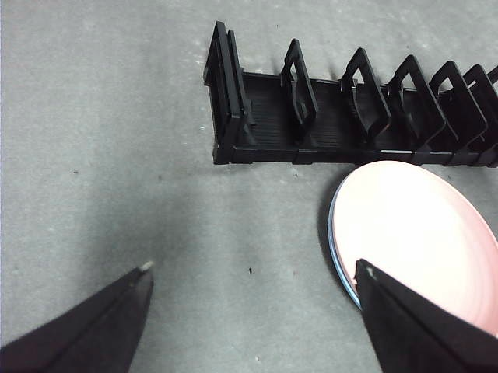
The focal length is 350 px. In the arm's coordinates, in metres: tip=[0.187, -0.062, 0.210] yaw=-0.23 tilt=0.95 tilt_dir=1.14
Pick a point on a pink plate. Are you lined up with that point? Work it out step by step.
Pink plate: pixel (420, 242)
Going straight down, the gripper lands at: (191, 351)
Gap right in the picture ~ 0.241 m
Gap up in the picture ~ 0.116 m
Picture right, in the arm's axes = (cos(yaw), sin(yaw)) = (cos(-0.23), sin(-0.23)) = (0.974, -0.228)
Picture up, in the arm's axes = (-sin(yaw), cos(yaw)) = (0.228, 0.974)
Move = gap right * picture right + gap up * picture up = 0.241 * (0.974, -0.228) + 0.116 * (0.228, 0.974) = (0.261, 0.058) m
Goal = tip + move = (0.187, -0.062) + (0.261, 0.058) = (0.448, -0.004) m
Distance to move = sqrt(0.261**2 + 0.058**2) = 0.267 m
Lined up (within 0.02 m)? 0.267 >= 0.02, so no
